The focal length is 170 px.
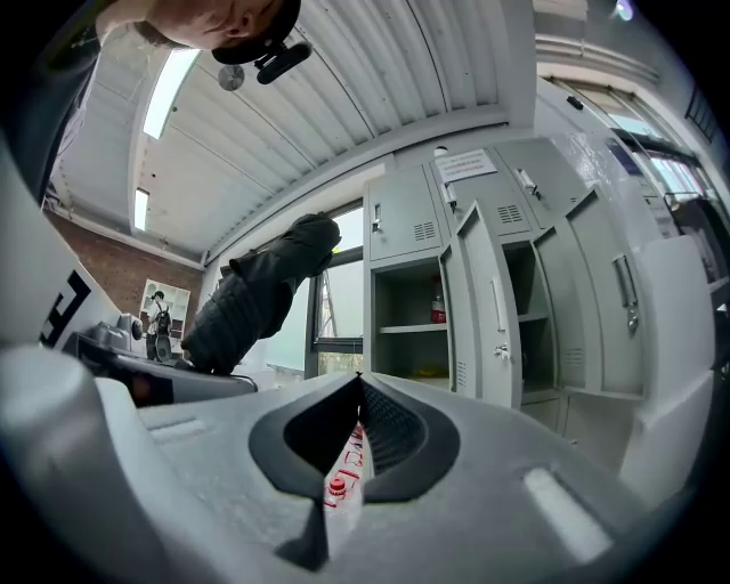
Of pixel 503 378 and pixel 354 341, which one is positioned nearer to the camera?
pixel 503 378

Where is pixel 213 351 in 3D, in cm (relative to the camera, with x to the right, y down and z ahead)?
(-11.8, 4.9, 10.6)

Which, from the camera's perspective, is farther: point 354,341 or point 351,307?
point 351,307

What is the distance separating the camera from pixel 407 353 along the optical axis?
2.841 ft

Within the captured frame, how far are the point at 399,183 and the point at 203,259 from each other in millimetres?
4666

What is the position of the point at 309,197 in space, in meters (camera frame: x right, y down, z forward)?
(-0.605, -1.029, 1.767)

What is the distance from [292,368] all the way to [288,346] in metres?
0.253

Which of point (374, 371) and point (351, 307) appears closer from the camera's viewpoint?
point (374, 371)

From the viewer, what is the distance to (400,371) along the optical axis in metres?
0.769

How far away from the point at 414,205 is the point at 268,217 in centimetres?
227.2

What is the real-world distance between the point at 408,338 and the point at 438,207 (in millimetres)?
645

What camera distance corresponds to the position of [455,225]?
0.511m

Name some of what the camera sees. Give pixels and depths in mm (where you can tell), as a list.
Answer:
- umbrella (256,298)
- grey locker (412,331): 552 mm

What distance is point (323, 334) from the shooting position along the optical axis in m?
1.626

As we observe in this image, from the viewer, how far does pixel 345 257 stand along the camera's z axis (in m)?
1.673

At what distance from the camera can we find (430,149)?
1188 millimetres

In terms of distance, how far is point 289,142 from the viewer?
4.482 feet

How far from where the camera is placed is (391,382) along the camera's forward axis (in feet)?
0.317
